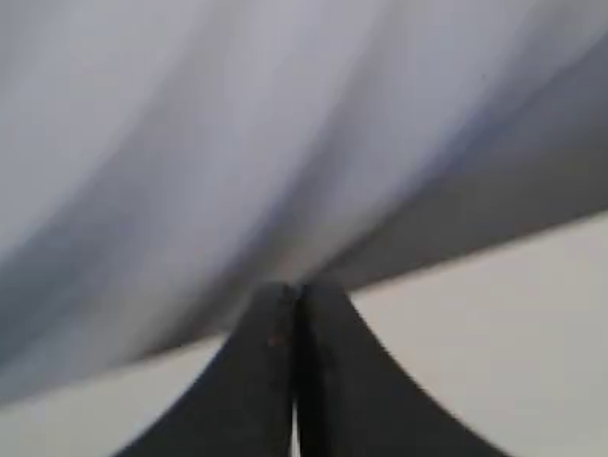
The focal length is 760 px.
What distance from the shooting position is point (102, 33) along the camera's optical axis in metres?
0.832

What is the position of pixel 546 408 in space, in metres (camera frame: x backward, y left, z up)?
(-0.556, -0.171, -0.125)

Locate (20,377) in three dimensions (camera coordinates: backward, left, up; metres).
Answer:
(-1.037, 0.378, -0.197)

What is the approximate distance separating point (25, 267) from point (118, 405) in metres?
0.299

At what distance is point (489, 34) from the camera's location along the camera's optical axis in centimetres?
86.8

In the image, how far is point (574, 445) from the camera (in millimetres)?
524

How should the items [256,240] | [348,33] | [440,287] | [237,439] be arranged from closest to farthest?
1. [237,439]
2. [440,287]
3. [348,33]
4. [256,240]

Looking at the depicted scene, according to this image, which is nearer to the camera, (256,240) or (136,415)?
(136,415)

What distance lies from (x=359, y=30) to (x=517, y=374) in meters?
0.433

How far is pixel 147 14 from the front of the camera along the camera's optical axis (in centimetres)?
82.5

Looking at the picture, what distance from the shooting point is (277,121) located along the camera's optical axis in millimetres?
891

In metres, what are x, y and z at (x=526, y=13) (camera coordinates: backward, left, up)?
(-0.862, -0.255, 0.246)

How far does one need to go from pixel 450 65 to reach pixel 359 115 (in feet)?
0.395

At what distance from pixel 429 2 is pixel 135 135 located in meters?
0.372

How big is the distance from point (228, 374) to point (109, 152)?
0.842 meters

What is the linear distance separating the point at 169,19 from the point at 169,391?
39.7cm

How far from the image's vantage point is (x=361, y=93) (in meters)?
0.885

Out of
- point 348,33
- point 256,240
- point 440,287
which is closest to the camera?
point 440,287

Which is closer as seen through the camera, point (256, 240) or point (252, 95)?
point (252, 95)

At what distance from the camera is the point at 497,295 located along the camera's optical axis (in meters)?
0.669

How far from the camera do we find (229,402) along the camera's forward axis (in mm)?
82

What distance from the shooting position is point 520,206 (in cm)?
99.7

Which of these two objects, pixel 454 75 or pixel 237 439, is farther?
pixel 454 75
